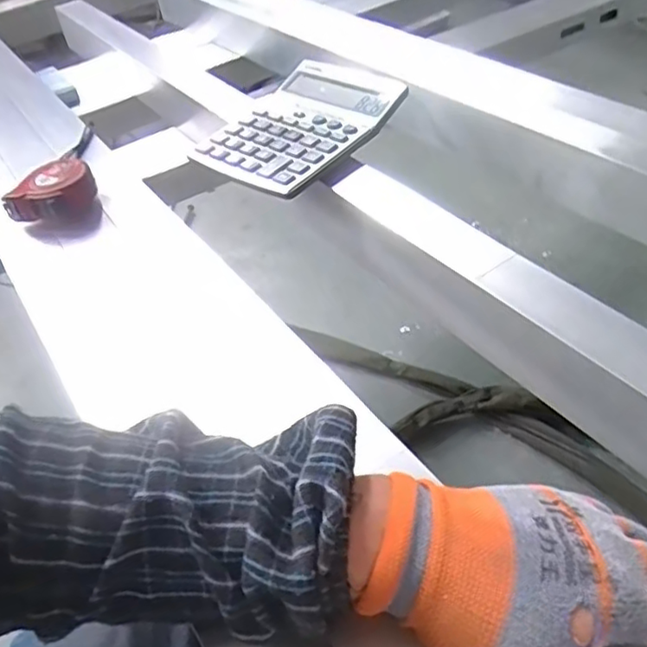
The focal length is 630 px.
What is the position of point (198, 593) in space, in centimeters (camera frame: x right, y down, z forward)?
(-5.6, 12.2, 28.1)

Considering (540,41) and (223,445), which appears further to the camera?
(540,41)

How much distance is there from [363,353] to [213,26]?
0.670 m

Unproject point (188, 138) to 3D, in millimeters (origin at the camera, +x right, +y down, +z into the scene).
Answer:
(-179, -244, 827)

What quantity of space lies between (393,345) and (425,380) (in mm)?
153

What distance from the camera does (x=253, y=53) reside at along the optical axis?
1072 millimetres

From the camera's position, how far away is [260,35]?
1079mm

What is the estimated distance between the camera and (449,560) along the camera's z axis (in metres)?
0.261

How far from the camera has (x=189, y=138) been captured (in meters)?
0.824

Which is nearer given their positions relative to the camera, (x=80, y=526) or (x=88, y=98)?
(x=80, y=526)

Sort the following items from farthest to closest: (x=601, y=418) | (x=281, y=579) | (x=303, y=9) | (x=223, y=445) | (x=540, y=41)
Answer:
(x=303, y=9) > (x=540, y=41) > (x=601, y=418) > (x=223, y=445) > (x=281, y=579)

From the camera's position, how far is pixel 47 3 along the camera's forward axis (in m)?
1.880

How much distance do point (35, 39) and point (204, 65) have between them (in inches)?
43.16

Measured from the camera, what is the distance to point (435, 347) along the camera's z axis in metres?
1.323

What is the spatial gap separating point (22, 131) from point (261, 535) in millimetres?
764

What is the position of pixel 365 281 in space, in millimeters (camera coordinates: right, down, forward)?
(98, -98, 1468)

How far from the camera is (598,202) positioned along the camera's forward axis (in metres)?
0.600

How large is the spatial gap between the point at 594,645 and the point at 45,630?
0.237 metres

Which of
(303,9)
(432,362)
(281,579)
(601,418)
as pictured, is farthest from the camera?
(432,362)

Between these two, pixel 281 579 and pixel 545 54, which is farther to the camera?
pixel 545 54

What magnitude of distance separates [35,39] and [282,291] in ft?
3.679

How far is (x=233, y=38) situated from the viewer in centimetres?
110.5

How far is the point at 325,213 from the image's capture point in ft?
5.013
